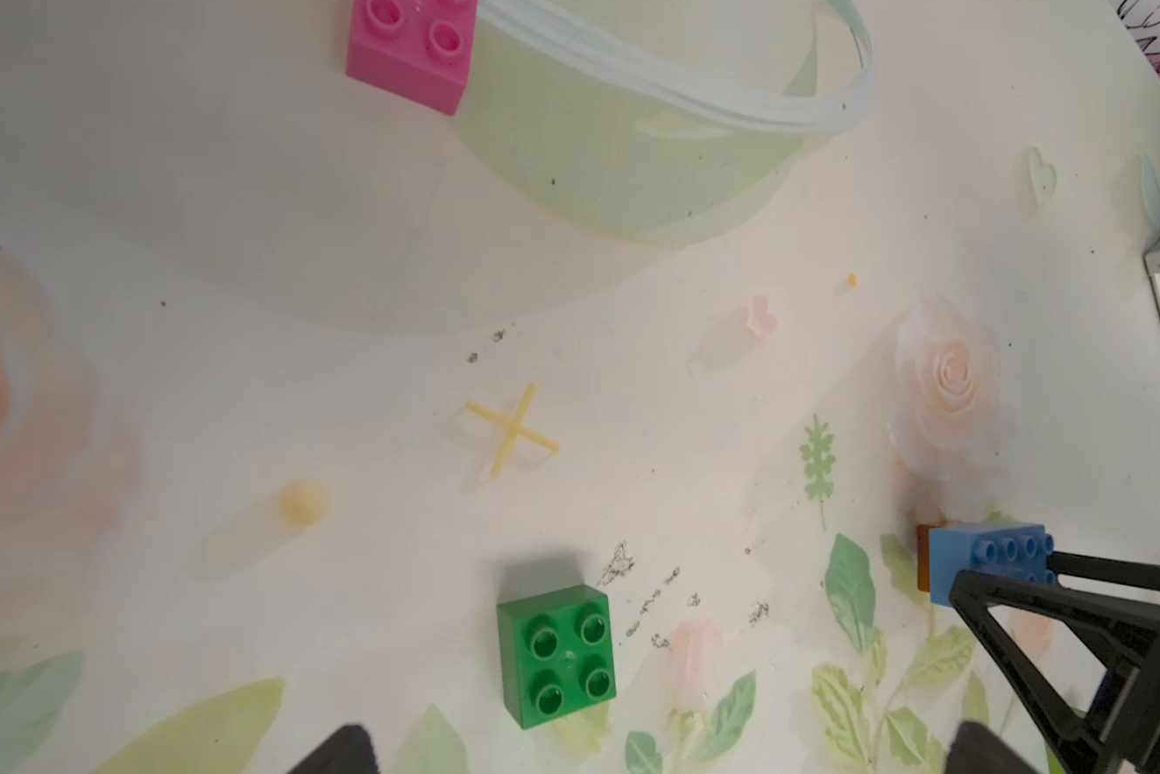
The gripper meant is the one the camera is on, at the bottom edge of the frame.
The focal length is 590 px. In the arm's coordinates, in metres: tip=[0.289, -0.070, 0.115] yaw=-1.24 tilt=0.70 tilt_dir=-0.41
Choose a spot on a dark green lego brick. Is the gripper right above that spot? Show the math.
Dark green lego brick: at (554, 628)
Going straight down, the gripper lands at: (506, 610)
Gap right in the image ≈ 0.011 m
Gap up in the image ≈ -0.004 m
Image right, in the arm's axes = (cos(yaw), sin(yaw)) = (cos(-1.24), sin(-1.24)) = (0.325, -0.946)
Image up, in the arm's axes = (-sin(yaw), cos(yaw)) = (0.946, 0.325)
Move = gap right × image right + gap up × image up = 0.011 × (0.325, -0.946) + (-0.004) × (0.946, 0.325) = (0.000, -0.012) m
Goal = tip + move = (0.289, -0.070) + (0.000, -0.012) = (0.289, -0.082) m
Length of the move = √(0.000² + (-0.012)²) = 0.012 m
Lined up (within 0.02 m)? 0.012 < 0.02, so yes
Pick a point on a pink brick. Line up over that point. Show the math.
Pink brick: at (413, 3)
Going straight down, the gripper lands at: (506, 610)
Gap right in the image ≈ -0.029 m
Gap up in the image ≈ 0.164 m
Image right, in the arm's axes = (cos(yaw), sin(yaw)) = (cos(-1.24), sin(-1.24)) = (0.325, -0.946)
Image up, in the arm's axes = (-sin(yaw), cos(yaw)) = (0.946, 0.325)
Move = gap right × image right + gap up × image up = -0.029 × (0.325, -0.946) + 0.164 × (0.946, 0.325) = (0.146, 0.081) m
Goal = tip + move = (0.289, -0.070) + (0.146, 0.081) = (0.435, 0.011) m
Length of the move = √(0.146² + 0.081²) = 0.167 m
Lined up already (within 0.02 m)? 0.167 ≥ 0.02, so no
